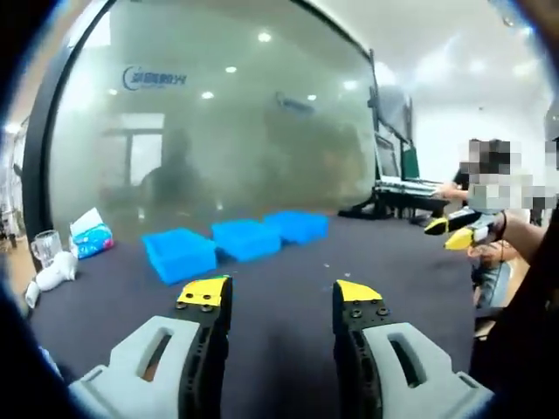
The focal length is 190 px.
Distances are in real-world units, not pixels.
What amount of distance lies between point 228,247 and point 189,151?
1.138 ft

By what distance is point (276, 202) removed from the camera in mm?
776

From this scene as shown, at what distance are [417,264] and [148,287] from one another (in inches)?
19.83

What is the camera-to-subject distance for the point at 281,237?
0.514 metres

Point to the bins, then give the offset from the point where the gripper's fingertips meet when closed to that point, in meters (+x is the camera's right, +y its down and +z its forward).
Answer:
[246,239], offset (-0.075, 0.025, 0.240)

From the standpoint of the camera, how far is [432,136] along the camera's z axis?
1.811m

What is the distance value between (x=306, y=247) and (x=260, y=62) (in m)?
0.766

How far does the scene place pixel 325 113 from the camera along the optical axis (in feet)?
3.058

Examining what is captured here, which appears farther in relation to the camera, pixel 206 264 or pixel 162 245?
pixel 162 245

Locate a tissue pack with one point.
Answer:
[92,237]

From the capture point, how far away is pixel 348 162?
1.124 m

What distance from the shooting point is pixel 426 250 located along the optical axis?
34.6 cm

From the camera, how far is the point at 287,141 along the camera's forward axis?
0.785 meters

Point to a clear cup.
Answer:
(45, 246)

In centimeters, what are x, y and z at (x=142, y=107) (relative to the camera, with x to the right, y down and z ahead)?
(-44.3, -29.3, 39.1)

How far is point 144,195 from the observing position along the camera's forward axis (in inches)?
17.37

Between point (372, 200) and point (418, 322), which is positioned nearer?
point (418, 322)

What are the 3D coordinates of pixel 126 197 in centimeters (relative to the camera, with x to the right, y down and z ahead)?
(-47.4, -1.3, 40.0)

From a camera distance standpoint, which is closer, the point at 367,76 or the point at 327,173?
the point at 327,173

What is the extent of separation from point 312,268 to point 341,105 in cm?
106.0
